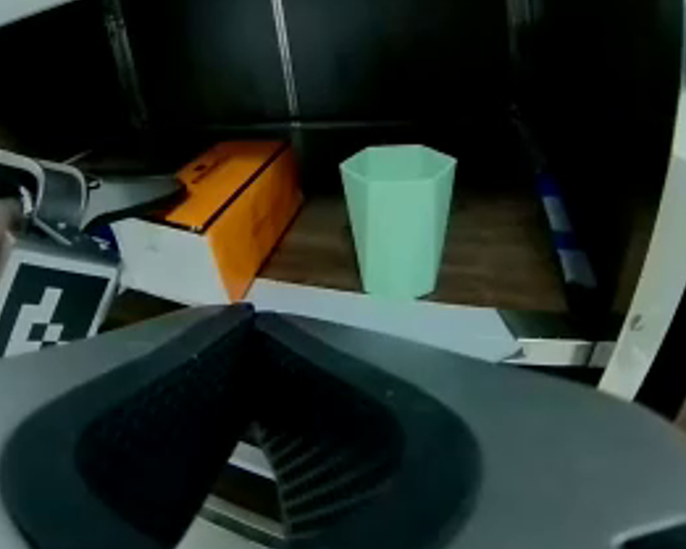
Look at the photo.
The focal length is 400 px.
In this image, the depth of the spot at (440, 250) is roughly 27.6 cm.
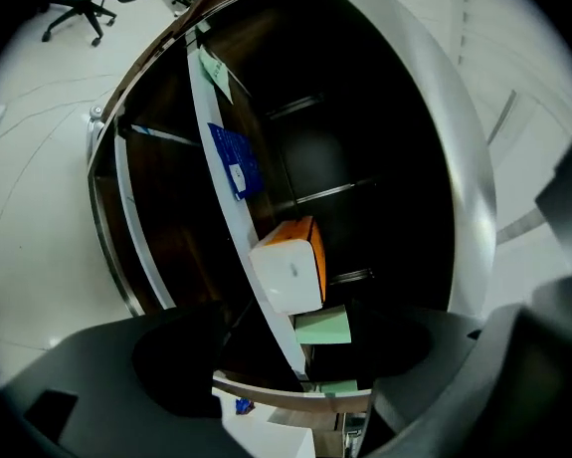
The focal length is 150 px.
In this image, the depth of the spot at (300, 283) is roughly 16.0 cm.
